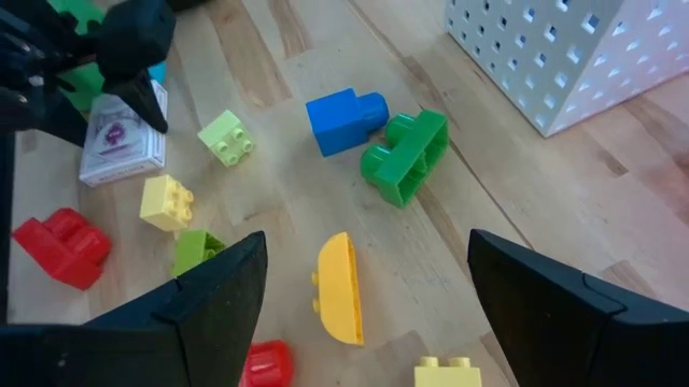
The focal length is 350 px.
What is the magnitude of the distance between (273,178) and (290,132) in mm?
45

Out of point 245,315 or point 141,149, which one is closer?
point 245,315

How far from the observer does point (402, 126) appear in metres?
0.25

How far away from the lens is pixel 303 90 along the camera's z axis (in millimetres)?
316

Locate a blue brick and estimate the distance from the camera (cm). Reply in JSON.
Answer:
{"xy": [342, 118], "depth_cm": 25.5}

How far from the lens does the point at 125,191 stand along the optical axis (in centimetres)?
30.1

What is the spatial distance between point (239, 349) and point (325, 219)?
17.4cm

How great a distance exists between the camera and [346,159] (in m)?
0.28

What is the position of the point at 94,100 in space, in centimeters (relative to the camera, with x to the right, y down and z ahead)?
(-23.9, -8.7, 33.3)

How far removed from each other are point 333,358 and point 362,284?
4.8 cm

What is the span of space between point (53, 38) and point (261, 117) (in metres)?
0.15

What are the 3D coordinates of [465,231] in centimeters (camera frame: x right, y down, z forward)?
(8.1, 2.7, 23.4)

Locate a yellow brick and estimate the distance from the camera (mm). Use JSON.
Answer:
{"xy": [168, 202], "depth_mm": 253}

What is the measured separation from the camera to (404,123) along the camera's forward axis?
0.25 meters

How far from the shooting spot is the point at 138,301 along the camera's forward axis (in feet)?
0.21

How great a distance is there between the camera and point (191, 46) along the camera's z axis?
37.4 cm

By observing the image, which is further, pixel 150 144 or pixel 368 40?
pixel 368 40

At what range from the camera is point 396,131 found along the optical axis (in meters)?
0.25

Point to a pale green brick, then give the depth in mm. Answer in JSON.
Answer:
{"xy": [227, 138], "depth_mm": 271}

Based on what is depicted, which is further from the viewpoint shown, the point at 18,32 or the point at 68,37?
the point at 68,37

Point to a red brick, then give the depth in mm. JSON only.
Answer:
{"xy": [60, 248], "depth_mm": 248}
